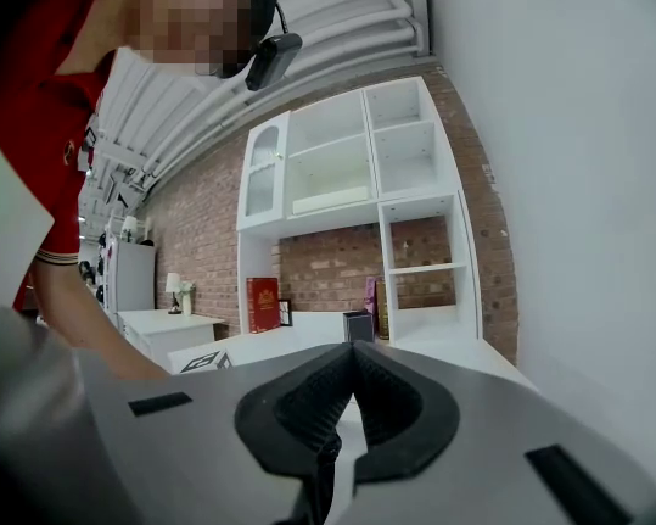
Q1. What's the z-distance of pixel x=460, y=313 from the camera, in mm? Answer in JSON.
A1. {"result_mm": 614}

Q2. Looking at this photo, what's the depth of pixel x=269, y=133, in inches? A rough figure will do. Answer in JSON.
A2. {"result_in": 36}

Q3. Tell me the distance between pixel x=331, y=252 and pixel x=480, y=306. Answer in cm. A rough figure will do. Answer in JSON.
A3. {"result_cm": 76}

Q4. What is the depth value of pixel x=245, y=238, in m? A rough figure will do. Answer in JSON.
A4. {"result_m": 0.95}

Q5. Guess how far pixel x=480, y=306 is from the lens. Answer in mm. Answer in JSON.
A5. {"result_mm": 471}

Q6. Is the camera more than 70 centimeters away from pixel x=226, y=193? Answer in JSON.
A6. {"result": true}

